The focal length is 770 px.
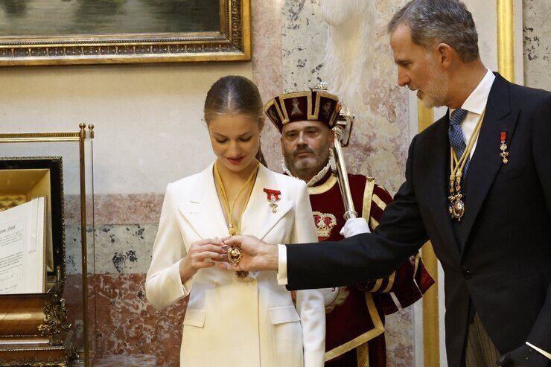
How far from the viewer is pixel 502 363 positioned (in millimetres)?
2332

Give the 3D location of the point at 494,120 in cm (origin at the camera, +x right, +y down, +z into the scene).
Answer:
(71, -20, 253)

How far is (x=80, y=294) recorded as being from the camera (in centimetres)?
364

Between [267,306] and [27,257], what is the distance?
61.0 inches

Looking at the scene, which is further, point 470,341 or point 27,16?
point 27,16

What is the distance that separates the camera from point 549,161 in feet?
7.78

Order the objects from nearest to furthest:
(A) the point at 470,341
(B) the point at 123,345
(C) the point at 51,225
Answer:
1. (A) the point at 470,341
2. (C) the point at 51,225
3. (B) the point at 123,345

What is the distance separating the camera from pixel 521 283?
2405 millimetres

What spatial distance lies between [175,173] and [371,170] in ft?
3.73

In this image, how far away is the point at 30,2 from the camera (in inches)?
172

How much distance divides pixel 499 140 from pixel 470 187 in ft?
0.58

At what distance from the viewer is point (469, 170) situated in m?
2.53

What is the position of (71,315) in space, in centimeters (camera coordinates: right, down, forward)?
(-98, 63, 362)

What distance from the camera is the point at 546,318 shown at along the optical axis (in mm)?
2281

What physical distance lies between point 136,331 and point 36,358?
90cm

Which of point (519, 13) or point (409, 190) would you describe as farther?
point (519, 13)

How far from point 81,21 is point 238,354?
2.58 metres

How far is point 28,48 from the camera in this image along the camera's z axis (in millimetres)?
4344

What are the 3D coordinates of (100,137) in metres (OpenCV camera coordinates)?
(-1.01, -0.27, 4.41)

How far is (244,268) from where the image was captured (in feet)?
8.28

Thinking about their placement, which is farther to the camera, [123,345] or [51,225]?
[123,345]

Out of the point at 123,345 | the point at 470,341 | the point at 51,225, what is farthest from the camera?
the point at 123,345

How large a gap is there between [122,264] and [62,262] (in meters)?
0.75
